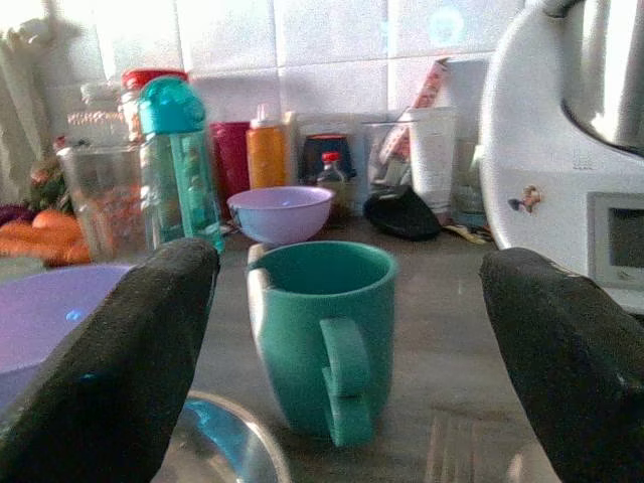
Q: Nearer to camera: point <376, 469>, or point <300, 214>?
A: point <376, 469>
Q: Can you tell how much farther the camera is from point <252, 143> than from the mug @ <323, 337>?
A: 0.434 m
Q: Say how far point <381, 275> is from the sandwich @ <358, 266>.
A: can't see any sandwich
